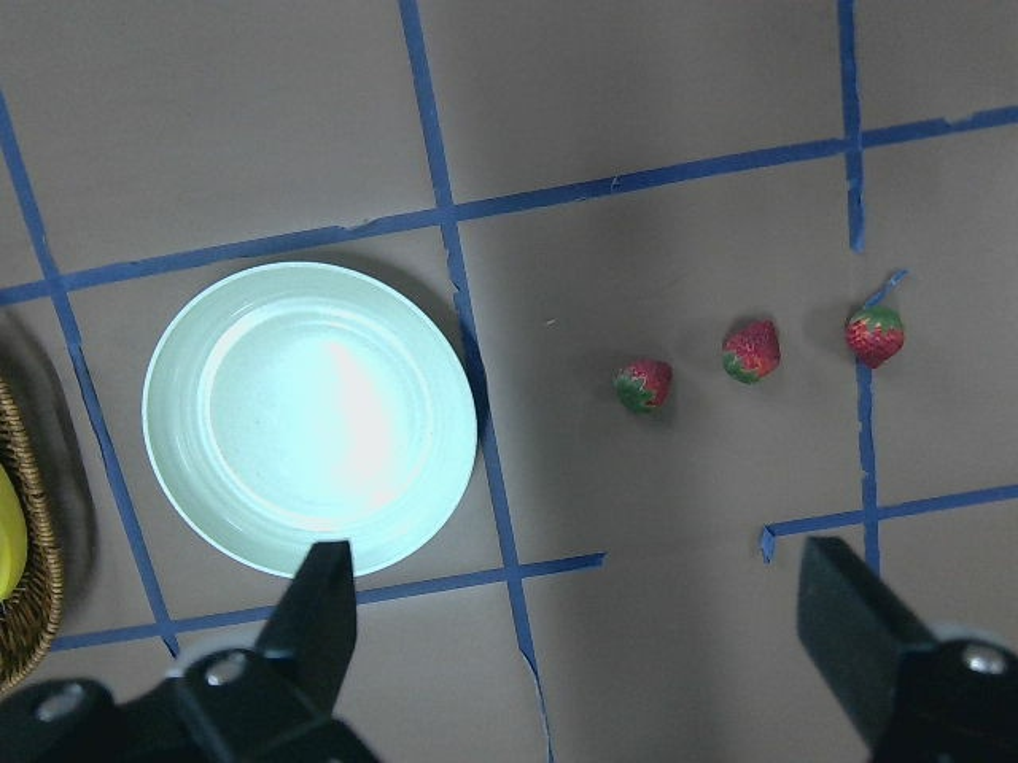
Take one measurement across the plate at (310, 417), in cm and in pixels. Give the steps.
True size ≈ 19.7 cm
Opposite edges: (142, 422), (476, 415)
Size in the image = √((476 − 142)² + (422 − 415)²) = 334 px
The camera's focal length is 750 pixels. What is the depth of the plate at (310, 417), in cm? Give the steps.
Depth = focal length × true size ÷ size in the image = 750 × 19.7 ÷ 334 = 44.2 cm
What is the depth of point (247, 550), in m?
0.464
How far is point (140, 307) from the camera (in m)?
0.445
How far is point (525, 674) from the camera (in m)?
0.516
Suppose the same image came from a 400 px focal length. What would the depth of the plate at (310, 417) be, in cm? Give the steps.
Depth = focal length × true size ÷ size in the image = 400 × 19.7 ÷ 334 = 23.6 cm
